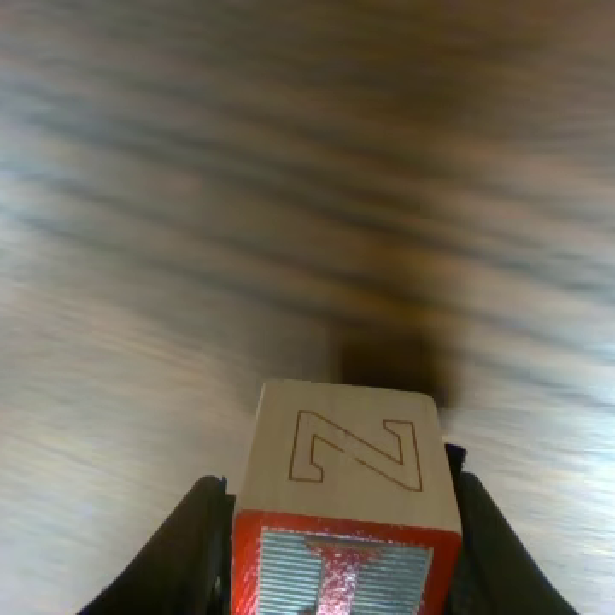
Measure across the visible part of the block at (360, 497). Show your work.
True size ≈ 3.0 cm
Edge pixels: (236, 497), (453, 497)
Size in the image = 453 - 236 = 217 px
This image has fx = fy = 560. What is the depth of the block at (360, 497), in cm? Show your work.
Depth = focal length · true size / size in the image = 560 · 3.0 / 217 = 7.7 cm
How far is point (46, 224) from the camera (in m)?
0.106
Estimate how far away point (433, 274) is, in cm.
8.8
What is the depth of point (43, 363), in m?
0.129
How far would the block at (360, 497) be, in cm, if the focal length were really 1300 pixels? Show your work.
Depth = focal length · true size / size in the image = 1300 · 3.0 / 217 = 18.0 cm
